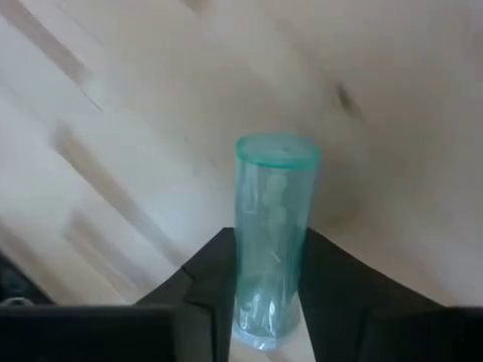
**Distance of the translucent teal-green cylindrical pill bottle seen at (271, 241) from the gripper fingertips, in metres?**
0.016 metres

